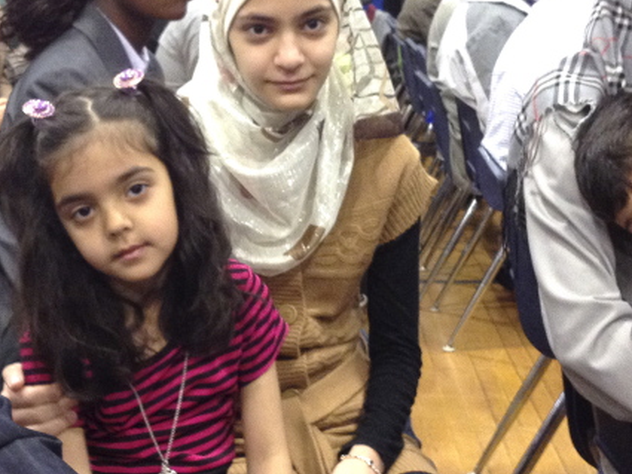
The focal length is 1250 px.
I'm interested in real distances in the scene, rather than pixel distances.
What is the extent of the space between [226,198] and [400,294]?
1.11ft

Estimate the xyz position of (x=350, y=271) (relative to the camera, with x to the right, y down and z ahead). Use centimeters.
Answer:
(5, 5, 200)

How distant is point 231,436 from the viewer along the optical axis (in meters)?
1.77

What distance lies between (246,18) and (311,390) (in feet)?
1.93

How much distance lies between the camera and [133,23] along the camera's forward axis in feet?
9.26

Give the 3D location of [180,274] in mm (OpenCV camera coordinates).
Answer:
(-185, 50, 1696)

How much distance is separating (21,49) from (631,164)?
2.68 meters

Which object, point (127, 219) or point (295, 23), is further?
point (295, 23)

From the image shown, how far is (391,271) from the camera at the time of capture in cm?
206

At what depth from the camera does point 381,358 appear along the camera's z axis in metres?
2.03

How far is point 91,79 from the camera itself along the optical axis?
2376 mm

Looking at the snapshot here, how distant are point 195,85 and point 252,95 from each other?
153 mm

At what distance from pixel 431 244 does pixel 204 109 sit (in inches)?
149

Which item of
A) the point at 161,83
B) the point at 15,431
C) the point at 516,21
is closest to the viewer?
the point at 15,431

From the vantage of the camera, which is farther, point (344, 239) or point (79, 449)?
point (344, 239)

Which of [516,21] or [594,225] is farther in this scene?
[516,21]

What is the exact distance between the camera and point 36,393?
1648mm

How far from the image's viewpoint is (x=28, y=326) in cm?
167

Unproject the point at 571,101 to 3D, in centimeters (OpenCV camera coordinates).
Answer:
(40, -21, 197)

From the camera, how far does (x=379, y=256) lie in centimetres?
205

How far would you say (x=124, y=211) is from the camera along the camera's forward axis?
1.62 m

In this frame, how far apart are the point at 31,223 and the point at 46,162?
9 centimetres

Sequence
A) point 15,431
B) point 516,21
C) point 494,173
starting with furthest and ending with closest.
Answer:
point 516,21
point 494,173
point 15,431
